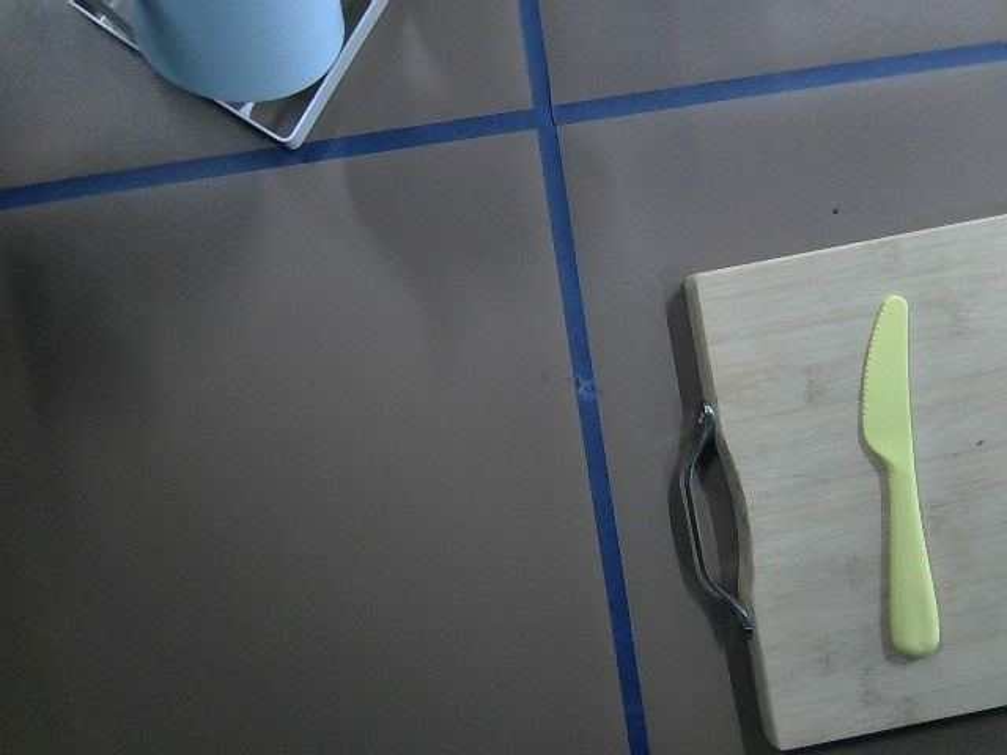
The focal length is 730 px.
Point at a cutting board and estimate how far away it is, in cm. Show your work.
Position in the image: (781, 326)
Endpoints: (844, 247), (929, 720)
Apparent size = √((929 − 844)² + (720 − 247)²) = 481 px
True size ≈ 23.4 cm
Distance = focal length × true size / apparent size = 730 × 23.4 / 481 = 35.5 cm
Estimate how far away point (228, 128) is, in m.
0.353
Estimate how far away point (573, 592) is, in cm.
36.3
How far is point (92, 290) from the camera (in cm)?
35.2
